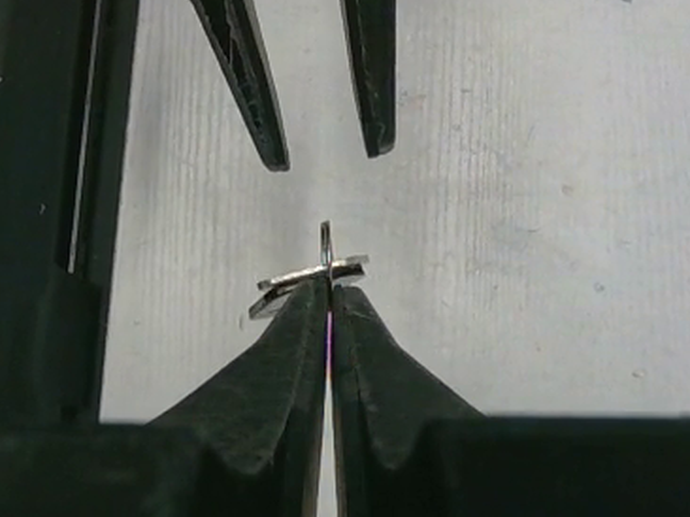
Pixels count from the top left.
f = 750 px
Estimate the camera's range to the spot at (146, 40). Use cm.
33.0 centimetres
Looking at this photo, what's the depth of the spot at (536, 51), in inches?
12.8 inches
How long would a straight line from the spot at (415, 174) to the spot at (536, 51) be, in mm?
78 millimetres
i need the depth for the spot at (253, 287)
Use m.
0.317 metres
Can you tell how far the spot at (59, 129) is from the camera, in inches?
12.9 inches
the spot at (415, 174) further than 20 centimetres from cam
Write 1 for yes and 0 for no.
1
